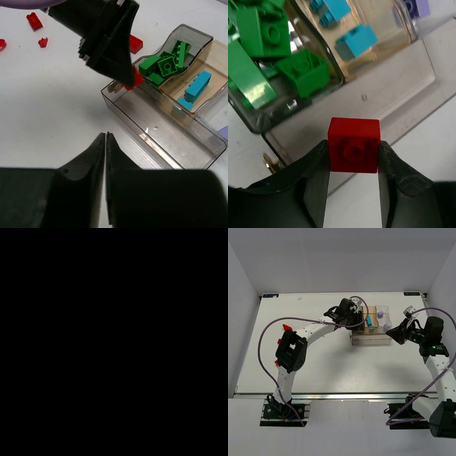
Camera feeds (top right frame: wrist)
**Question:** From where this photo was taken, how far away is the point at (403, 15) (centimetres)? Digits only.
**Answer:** 19.0

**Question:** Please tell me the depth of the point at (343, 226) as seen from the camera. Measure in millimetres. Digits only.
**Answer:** 269

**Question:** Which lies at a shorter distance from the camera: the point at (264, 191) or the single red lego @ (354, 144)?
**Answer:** point at (264, 191)

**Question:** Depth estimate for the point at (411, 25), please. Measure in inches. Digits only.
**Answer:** 7.5

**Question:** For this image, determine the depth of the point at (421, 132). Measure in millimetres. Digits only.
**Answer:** 298

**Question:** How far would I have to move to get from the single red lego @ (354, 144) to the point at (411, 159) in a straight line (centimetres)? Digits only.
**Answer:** 19.4

